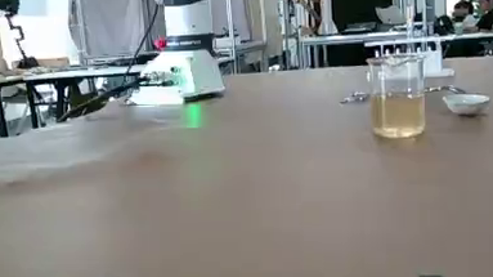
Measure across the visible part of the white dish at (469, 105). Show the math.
Real size ≈ 5.8 cm
Edges: (447, 105), (488, 105)
Size in the image = 488 − 447 = 41 px
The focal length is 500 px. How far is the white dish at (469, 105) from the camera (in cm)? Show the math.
Depth = focal length × real size / size in the image = 500 × 5.8 / 41 = 70.7 cm
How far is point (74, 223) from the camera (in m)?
0.421
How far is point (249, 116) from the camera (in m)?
0.898
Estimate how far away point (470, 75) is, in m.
1.254
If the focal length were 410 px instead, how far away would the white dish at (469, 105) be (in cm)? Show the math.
Depth = focal length × real size / size in the image = 410 × 5.8 / 41 = 58.0 cm
